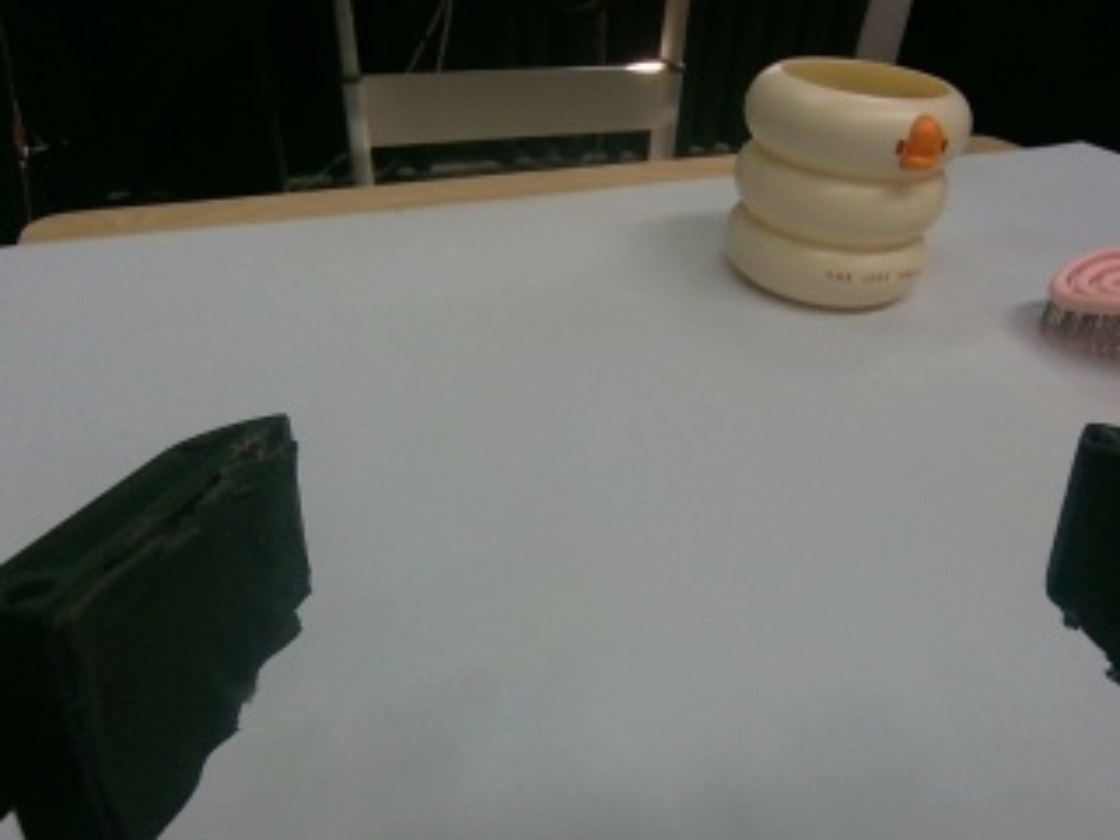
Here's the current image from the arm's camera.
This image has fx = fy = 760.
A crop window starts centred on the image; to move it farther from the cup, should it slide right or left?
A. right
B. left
B.

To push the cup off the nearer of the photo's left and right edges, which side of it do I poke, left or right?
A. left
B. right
A.

